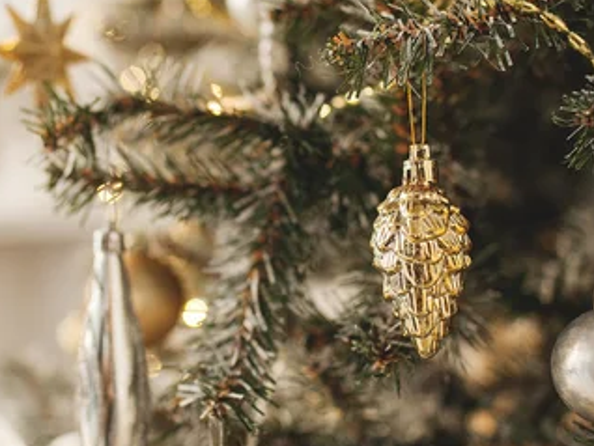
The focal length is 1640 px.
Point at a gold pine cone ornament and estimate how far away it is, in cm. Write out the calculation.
Pixel: (421, 252)
Opposite edges: (415, 144), (428, 357)
Size in the image = √((428 − 415)² + (357 − 144)²) = 213 px
Physical size ≈ 9.2 cm
Distance = focal length × physical size / size in the image = 1640 × 9.2 / 213 = 70.8 cm
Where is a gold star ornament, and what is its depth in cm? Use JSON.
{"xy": [40, 47], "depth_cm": 84.7}
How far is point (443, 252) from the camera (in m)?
0.70
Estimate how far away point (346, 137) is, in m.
0.82
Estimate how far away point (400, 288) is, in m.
0.71
